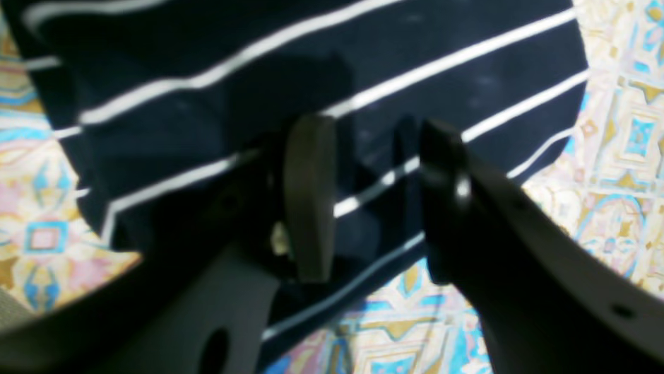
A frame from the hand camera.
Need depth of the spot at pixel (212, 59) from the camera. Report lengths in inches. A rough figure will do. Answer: 6 inches
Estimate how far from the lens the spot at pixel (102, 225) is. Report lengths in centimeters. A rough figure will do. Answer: 17 centimeters
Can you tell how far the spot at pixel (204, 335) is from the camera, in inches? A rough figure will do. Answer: 3 inches
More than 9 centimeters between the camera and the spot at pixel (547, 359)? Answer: no
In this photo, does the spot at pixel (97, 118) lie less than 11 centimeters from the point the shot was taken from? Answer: no
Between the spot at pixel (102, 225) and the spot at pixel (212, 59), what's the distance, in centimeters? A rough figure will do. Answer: 8 centimeters
